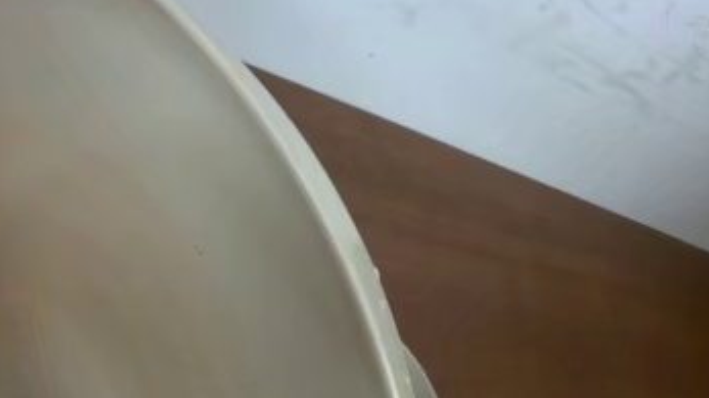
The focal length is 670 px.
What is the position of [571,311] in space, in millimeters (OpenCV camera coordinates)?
(191, 99, 562)

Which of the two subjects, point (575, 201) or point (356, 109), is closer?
point (356, 109)

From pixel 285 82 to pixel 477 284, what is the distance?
0.217 meters

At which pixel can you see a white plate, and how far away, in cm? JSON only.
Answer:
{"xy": [35, 292], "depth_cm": 12.5}

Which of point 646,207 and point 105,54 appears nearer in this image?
point 105,54

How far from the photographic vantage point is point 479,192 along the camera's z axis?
0.581 metres

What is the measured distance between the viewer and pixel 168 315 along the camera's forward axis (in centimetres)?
11.6

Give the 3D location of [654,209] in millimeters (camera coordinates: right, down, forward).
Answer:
(327, 11, 693)

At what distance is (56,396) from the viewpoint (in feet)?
0.418

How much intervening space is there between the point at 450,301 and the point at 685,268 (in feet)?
1.246

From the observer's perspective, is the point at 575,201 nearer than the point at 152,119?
No

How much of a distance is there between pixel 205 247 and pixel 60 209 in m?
0.029

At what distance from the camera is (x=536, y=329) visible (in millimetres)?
526

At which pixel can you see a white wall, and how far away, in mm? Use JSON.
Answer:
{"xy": [689, 7], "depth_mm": 474}

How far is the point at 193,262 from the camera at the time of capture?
0.112 m

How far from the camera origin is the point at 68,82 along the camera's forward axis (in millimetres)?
114

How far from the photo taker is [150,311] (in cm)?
11.7

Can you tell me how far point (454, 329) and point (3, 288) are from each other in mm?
384

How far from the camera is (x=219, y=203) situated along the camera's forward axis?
0.352 feet
